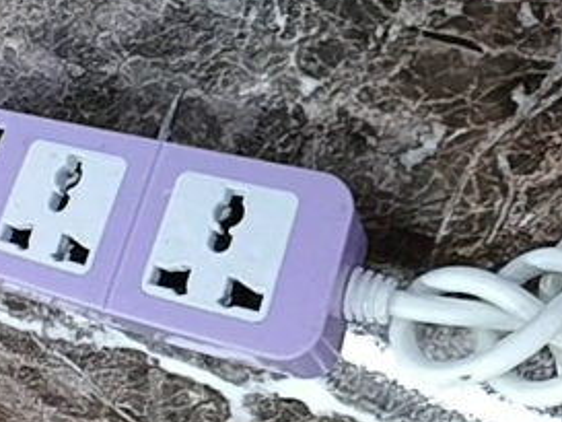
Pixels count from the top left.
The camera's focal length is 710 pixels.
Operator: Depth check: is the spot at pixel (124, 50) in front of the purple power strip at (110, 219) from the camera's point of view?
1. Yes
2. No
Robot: 2
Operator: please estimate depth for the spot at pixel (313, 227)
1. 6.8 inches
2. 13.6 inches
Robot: 1
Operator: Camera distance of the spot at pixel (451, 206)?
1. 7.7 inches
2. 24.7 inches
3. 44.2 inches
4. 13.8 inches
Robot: 1
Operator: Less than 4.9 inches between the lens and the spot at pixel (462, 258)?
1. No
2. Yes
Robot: 1
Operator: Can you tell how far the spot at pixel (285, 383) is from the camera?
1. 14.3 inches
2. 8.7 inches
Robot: 2
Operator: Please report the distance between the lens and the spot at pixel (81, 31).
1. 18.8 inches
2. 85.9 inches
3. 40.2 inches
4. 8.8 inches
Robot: 4
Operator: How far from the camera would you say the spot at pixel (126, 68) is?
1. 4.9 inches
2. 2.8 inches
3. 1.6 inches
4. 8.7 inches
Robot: 4
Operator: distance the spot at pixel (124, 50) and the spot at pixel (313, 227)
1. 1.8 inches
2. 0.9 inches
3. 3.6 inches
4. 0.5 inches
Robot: 3
